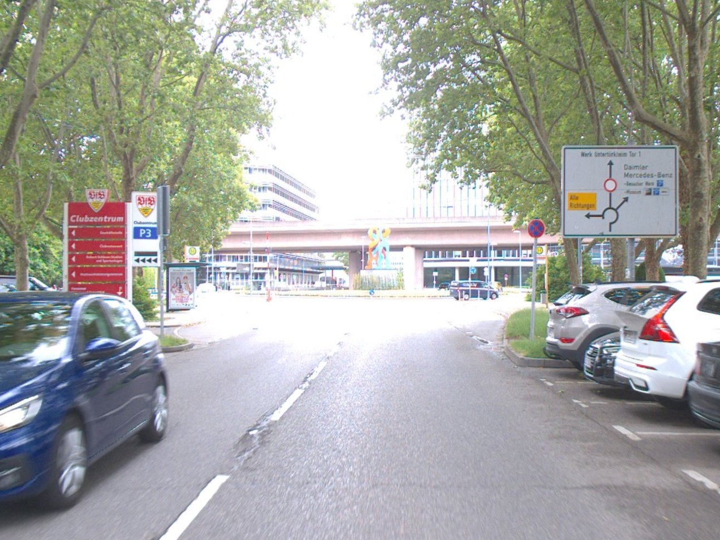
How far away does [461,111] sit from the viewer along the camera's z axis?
34.5 meters

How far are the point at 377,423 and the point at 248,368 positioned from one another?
753cm

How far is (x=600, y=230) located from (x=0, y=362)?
14672 mm

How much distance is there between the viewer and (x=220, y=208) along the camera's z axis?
218 ft

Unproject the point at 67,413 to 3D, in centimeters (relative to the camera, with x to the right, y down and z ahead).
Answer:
(-208, 98, 651)

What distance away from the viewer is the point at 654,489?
672cm

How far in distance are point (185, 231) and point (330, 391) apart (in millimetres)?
53641

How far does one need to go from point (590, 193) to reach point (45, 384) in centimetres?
1485

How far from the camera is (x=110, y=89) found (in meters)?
39.0

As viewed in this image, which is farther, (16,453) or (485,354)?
(485,354)

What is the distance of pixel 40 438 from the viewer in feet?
20.6

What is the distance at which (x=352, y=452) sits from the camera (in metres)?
8.37

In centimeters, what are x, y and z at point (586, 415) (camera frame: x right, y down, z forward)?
(274, 168, 1066)

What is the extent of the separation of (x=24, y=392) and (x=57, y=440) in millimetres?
400

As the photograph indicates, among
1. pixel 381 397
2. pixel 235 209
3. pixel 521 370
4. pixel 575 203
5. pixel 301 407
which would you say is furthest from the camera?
pixel 235 209

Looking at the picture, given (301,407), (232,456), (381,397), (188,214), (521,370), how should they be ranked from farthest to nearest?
(188,214) → (521,370) → (381,397) → (301,407) → (232,456)

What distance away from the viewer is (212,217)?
64.0 meters

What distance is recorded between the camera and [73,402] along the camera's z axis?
21.5 feet

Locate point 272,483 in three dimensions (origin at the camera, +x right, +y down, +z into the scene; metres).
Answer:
(-0.67, 1.58, 6.98)

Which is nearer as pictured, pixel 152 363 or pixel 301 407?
pixel 152 363

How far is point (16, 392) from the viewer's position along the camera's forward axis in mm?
6376

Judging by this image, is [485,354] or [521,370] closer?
[521,370]

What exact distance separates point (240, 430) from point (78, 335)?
211 centimetres
